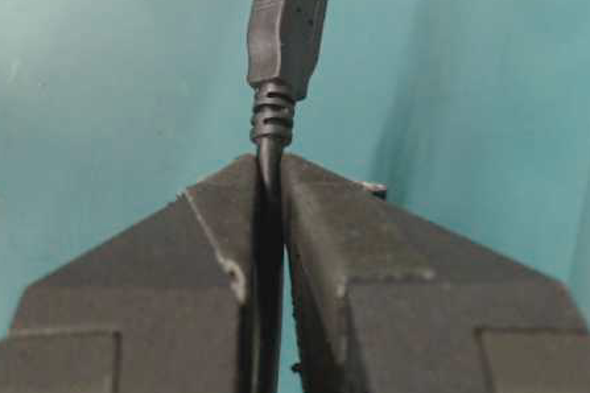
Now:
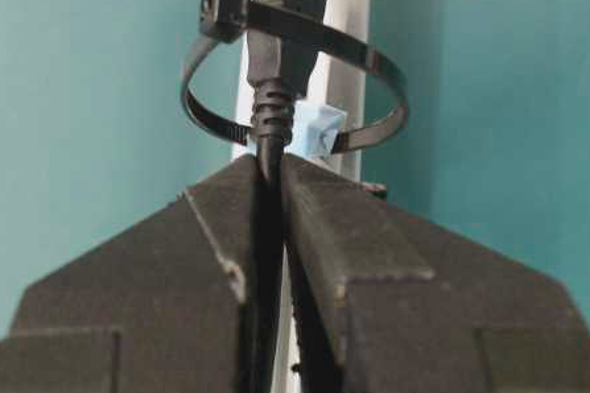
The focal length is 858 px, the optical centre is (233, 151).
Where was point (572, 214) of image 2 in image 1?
out of view
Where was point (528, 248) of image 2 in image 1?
out of view
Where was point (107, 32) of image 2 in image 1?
[499, 137]
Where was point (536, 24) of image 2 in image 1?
out of view
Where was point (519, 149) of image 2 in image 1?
out of view
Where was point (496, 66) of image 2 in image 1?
out of view
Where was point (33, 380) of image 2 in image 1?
on the gripper
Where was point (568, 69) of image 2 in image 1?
out of view
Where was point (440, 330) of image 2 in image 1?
on the gripper
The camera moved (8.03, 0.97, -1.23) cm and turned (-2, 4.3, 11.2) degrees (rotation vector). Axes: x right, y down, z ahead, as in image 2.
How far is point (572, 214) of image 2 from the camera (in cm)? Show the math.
In image 1: out of view, so can't triangulate
Estimated depth ≈ 21.5 cm
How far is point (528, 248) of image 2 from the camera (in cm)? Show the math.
In image 1: out of view, so can't triangulate
Estimated depth ≈ 21.2 cm
